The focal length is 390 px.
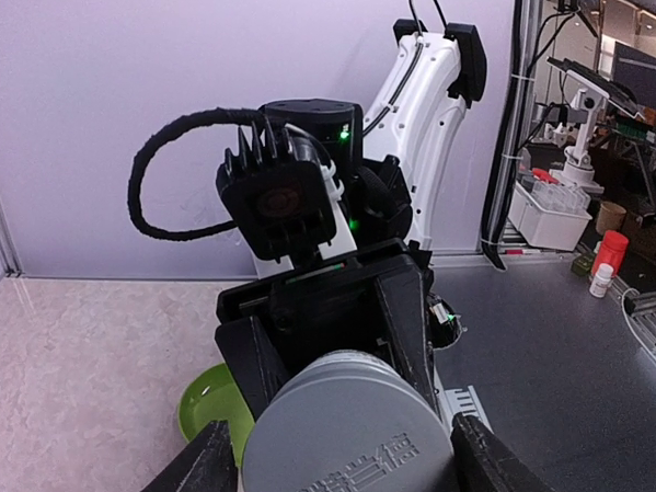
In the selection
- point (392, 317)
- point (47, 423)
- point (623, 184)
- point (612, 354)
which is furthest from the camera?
point (623, 184)

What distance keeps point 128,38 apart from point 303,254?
1.829 feet

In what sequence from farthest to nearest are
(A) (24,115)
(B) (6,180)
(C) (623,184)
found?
(C) (623,184), (B) (6,180), (A) (24,115)

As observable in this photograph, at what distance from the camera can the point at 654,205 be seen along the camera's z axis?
264.0 cm

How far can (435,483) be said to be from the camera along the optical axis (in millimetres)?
76

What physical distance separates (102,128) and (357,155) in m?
0.540

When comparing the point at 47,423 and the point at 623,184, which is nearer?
the point at 47,423

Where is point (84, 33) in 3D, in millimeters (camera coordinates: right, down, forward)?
(-403, -349, 484)

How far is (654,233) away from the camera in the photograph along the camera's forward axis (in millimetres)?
2324

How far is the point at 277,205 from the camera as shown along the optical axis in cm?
13.5

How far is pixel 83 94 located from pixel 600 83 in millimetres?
854

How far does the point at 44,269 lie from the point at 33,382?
0.388m

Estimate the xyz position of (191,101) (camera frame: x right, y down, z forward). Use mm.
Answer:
(-221, -232, 567)

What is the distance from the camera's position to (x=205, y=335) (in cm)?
52.2

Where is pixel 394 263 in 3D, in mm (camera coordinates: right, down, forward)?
(30, 8, 173)

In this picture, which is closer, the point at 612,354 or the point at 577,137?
the point at 612,354

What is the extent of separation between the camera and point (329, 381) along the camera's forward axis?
0.083 meters

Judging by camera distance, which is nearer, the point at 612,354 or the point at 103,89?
the point at 612,354

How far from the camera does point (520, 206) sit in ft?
2.611

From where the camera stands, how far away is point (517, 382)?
0.447 m

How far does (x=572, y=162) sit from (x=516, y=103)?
2.353ft

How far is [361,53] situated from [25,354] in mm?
695

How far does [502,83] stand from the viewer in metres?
0.589
